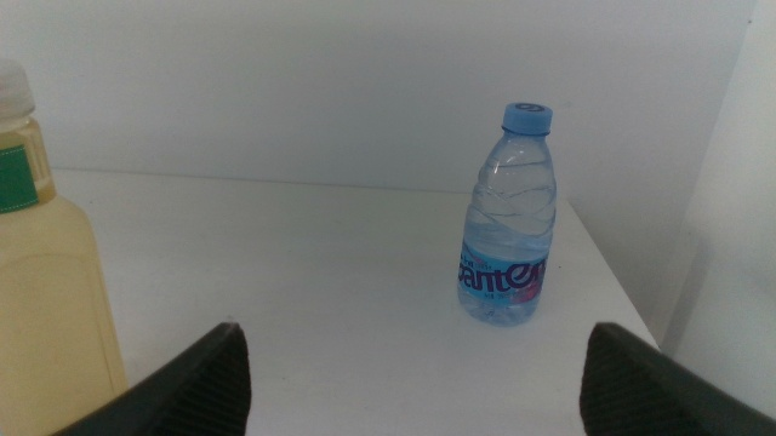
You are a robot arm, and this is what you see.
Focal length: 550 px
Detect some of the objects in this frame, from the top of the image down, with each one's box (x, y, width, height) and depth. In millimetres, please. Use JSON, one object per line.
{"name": "beige bottle", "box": [0, 59, 126, 377], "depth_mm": 249}
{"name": "clear plastic water bottle", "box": [458, 103, 99, 223], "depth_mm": 370}

